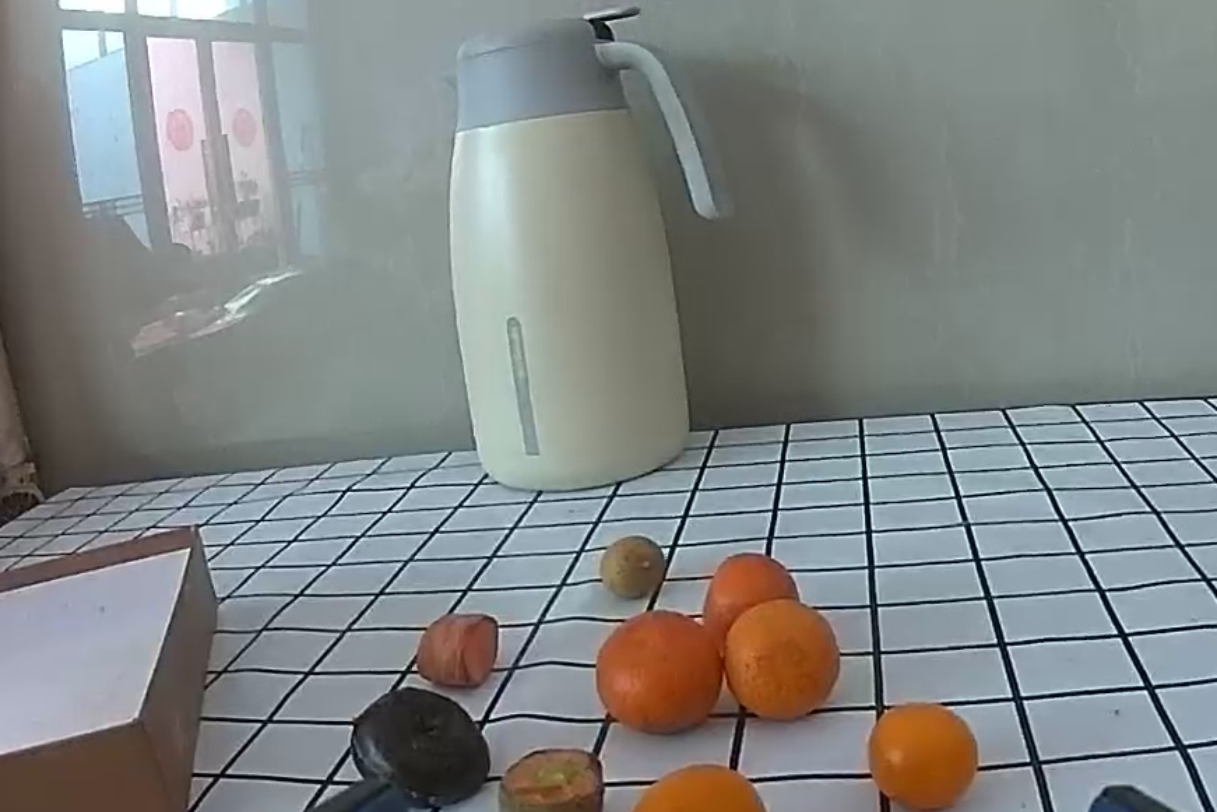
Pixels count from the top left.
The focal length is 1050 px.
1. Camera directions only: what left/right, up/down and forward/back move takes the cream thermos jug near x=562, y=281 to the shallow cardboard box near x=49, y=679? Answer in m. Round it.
left: 0.23, then down: 0.21, then back: 0.15
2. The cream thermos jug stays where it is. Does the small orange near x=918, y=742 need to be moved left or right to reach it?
left
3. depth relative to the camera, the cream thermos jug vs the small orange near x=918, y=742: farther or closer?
farther
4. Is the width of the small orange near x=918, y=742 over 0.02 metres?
yes
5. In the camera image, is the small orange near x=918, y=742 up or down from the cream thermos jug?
down
